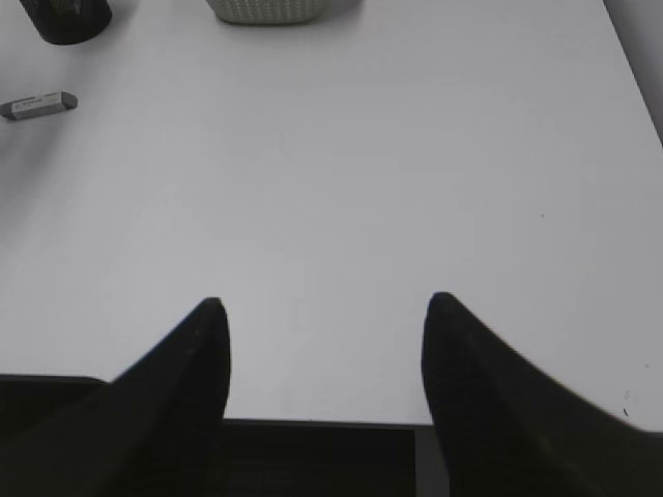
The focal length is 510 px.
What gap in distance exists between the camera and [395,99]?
0.466 m

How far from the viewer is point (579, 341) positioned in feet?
1.121

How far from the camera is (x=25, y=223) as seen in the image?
409mm

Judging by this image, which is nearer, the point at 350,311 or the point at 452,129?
the point at 350,311

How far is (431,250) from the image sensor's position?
0.382 metres

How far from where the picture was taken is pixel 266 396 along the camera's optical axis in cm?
33.1

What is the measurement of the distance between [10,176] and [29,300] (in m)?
0.126

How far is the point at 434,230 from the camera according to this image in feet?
1.282

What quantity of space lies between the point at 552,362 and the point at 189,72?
0.404 meters

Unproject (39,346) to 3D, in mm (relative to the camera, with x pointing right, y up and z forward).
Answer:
(-203, -81, 354)

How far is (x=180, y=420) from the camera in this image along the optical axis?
8.6 centimetres

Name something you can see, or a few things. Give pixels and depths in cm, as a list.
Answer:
- eraser [39, 104]: 46.4 cm

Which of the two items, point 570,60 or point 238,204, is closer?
point 238,204

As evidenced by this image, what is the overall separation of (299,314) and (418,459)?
0.120 m

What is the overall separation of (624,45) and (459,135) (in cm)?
22.5

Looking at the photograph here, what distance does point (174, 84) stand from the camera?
19.18 inches

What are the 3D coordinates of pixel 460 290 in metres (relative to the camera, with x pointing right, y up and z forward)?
(0.091, -0.043, 0.364)

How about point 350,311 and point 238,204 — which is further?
point 238,204
